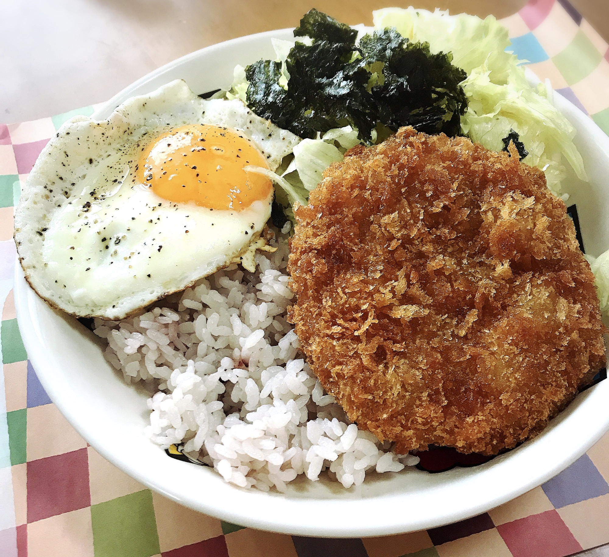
| distance between the egg yolk @ (204, 167) and the fried egg @ (146, 199) | 22 millimeters |
| the egg yolk depth | 218 millimeters |
| nearer to lens (point (454, 410) / the fried egg) | Point (454, 410) |
